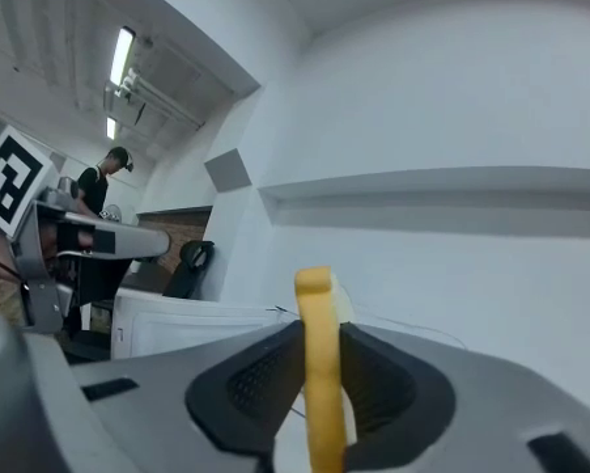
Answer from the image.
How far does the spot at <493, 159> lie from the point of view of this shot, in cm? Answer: Approx. 35.1cm
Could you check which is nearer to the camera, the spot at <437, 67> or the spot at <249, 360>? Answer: The spot at <249, 360>
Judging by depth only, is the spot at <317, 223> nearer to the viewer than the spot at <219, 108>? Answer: Yes
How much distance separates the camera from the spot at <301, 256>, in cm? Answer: Approx. 91.6cm
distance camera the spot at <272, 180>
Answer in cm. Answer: Approx. 94.6cm
